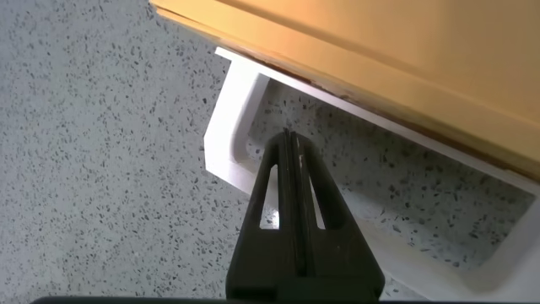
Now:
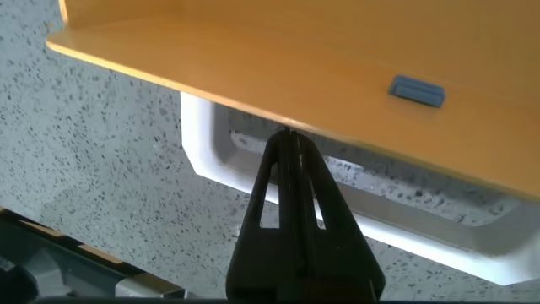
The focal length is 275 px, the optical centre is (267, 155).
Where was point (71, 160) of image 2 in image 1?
[63, 287]
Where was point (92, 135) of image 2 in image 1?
[89, 275]
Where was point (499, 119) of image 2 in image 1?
out of view
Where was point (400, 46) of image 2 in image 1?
hidden
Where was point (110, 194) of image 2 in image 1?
out of view
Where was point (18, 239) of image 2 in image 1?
out of view
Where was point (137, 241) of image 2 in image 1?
out of view
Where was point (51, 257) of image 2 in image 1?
out of view
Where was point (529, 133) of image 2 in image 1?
out of view
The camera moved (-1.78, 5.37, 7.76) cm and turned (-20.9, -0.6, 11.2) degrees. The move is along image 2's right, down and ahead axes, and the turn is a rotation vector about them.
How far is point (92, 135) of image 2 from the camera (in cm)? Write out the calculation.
In image 1: (89, 275)
Lens distortion: small
Corrected for the turn = (89, 275) rotated by (20.9, 0.6, -11.2) degrees = (125, 196)
Parallax in y = 196 − 135 = 61 px
Pixels from centre = 196 − 155 = 41 px
Depth = (focal length × move down − pixels from centre × move ahead) / parallax = (275 × 5.37 − 41 × 7.76) / 61 = (1476.75 − 318.16) / 61 = 1158.59 / 61 = 19.0 cm
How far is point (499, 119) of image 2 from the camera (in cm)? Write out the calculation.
In image 1: out of view, so can't triangulate
Estimated depth ≈ 9.9 cm
